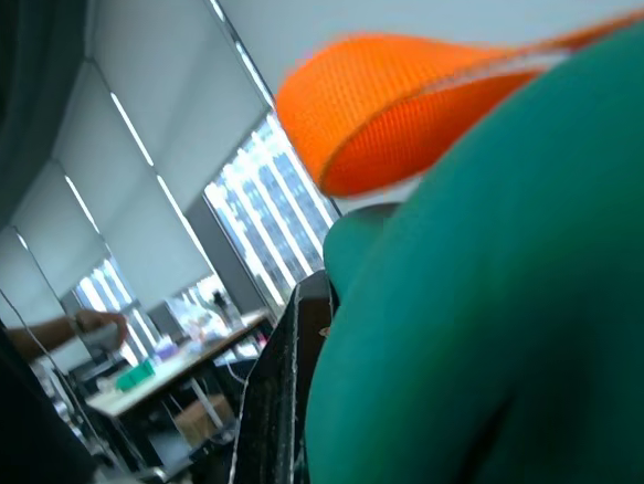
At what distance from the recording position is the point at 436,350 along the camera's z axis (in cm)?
4.2

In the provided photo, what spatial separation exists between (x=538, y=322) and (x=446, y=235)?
0.52 inches

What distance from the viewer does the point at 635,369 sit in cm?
4.6

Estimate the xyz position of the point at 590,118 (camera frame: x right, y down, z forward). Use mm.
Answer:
(24, -11, 39)

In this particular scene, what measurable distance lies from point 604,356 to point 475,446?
0.017m

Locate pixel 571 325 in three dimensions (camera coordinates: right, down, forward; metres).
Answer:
(0.025, 0.008, 0.044)

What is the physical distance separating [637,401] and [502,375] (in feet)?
0.050

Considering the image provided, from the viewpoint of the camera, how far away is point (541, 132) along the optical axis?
3.9cm

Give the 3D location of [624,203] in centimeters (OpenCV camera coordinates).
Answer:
(2.8, -0.3, 4.0)

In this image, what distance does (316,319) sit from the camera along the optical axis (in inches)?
2.89

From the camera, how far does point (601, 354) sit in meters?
0.046

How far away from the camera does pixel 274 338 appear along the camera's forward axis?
0.078m

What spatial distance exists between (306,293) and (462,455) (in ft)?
0.119

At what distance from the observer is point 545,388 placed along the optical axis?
48mm

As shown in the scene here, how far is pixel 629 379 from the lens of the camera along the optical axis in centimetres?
4.6

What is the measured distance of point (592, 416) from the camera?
5.0 cm

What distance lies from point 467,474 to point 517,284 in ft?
0.081
